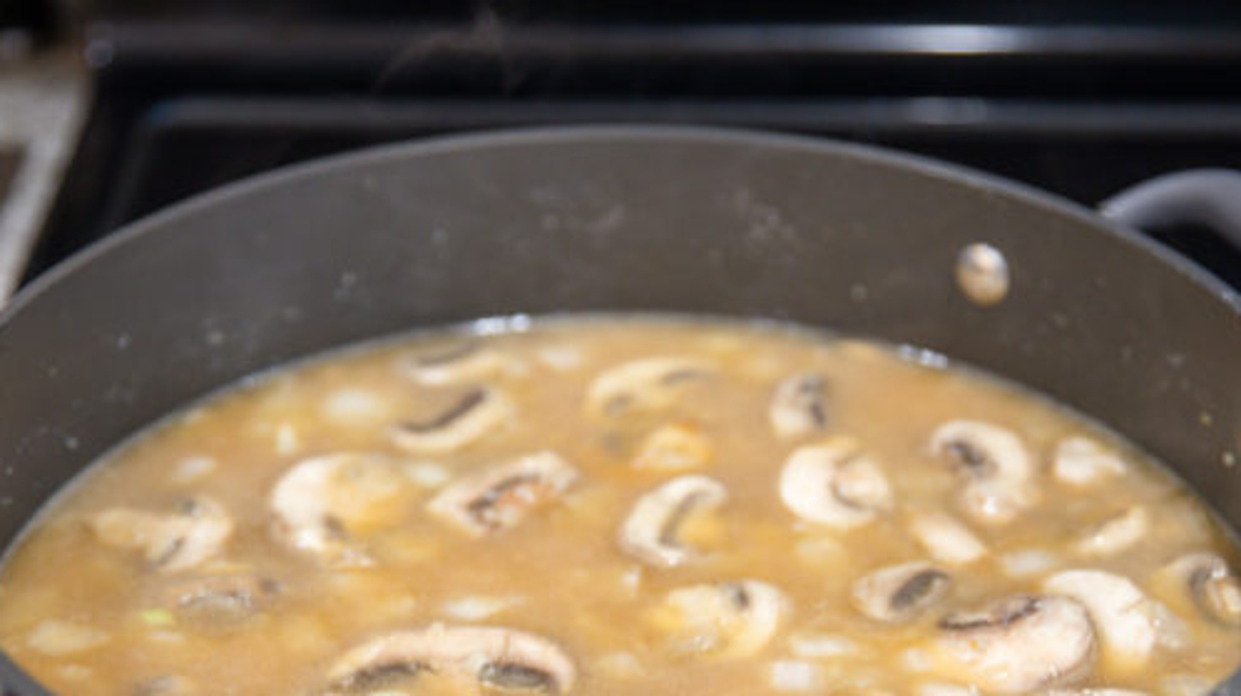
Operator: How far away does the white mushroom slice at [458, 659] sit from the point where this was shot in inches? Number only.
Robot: 29.4
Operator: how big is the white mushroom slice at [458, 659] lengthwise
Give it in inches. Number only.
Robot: 2.0
